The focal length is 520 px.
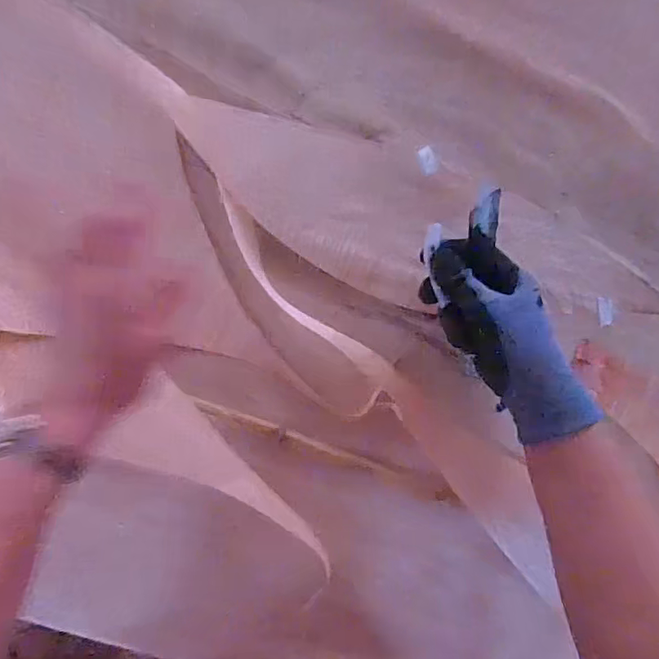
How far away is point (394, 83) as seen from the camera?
1.580ft

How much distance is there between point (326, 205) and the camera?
0.466 metres

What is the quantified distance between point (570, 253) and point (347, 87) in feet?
0.858

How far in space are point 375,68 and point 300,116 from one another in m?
0.087

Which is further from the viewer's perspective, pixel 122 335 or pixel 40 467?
pixel 122 335

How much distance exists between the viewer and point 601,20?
1.670 feet

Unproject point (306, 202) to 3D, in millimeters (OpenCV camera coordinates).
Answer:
(-20, -112, 461)

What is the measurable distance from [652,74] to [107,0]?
1.648ft

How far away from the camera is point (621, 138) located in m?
0.492

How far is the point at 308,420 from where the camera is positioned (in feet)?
1.523

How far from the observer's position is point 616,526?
1.330 feet

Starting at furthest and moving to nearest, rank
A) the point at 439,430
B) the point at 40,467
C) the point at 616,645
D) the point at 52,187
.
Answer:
the point at 439,430
the point at 52,187
the point at 616,645
the point at 40,467

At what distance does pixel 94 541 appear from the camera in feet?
1.423

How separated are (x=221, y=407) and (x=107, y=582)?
0.183 metres

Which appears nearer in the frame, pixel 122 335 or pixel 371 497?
pixel 122 335

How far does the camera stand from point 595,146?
1.611 ft

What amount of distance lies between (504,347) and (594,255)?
6.92 inches

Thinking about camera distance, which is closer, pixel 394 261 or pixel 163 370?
pixel 163 370

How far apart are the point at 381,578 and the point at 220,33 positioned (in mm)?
515

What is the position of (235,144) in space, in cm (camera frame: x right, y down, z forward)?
(-8.0, -15.7, 44.5)

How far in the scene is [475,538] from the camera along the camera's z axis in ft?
1.583

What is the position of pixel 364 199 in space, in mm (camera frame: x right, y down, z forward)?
(32, -118, 475)

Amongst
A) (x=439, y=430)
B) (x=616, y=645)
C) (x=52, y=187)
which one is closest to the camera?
(x=616, y=645)
